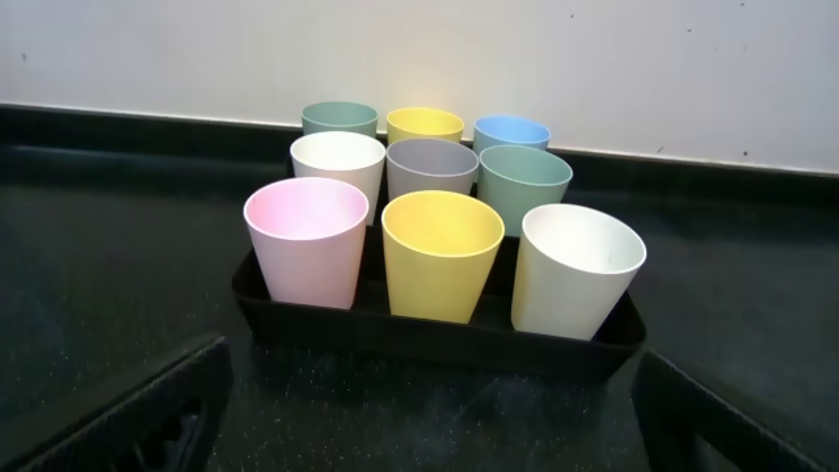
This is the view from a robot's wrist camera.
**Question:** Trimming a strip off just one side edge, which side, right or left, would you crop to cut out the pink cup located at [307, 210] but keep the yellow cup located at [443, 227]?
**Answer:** left

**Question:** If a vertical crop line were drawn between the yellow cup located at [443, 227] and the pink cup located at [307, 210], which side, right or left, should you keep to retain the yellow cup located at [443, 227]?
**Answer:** right

